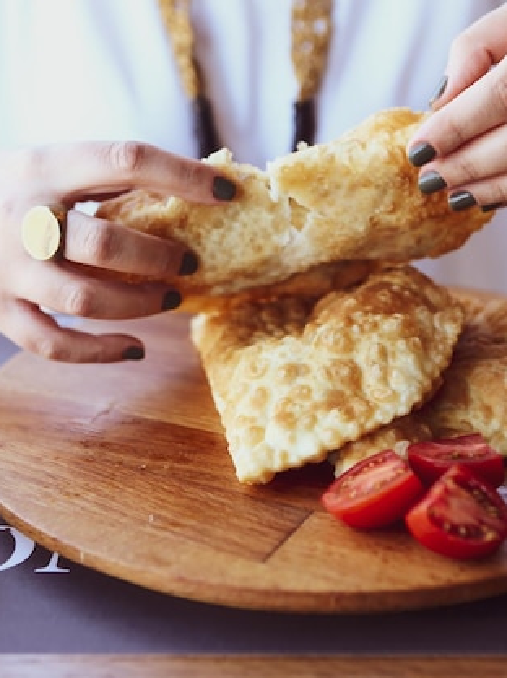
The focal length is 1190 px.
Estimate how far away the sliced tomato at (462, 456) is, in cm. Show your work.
Opposite edges: (406, 458), (504, 459)
Real size: about 3.3 cm
Size in the image = sqrt((504 - 406)^2 + (459 - 458)^2) = 98 px
Distance from the camera = focal length * real size / size in the image = 1190 * 3.3 / 98 = 40.1 cm
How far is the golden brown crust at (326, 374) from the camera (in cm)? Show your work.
Opposite edges: (213, 403), (464, 321)
Real size: about 9.6 cm
Size in the image = sqrt((464 - 213)^2 + (403 - 321)^2) = 264 px
Distance from the camera = focal length * real size / size in the image = 1190 * 9.6 / 264 = 43.3 cm
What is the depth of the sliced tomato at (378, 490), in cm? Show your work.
Opposite edges: (331, 515), (407, 461)
Real size: about 3.0 cm
Size in the image = sqrt((407 - 331)^2 + (515 - 461)^2) = 93 px
Distance from the camera = focal length * real size / size in the image = 1190 * 3.0 / 93 = 38.4 cm
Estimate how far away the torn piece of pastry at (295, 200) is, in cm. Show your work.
Opposite edges: (98, 215), (493, 213)
Real size: about 15.3 cm
Size in the image = sqrt((493 - 98)^2 + (215 - 213)^2) = 395 px
Distance from the camera = focal length * real size / size in the image = 1190 * 15.3 / 395 = 46.1 cm
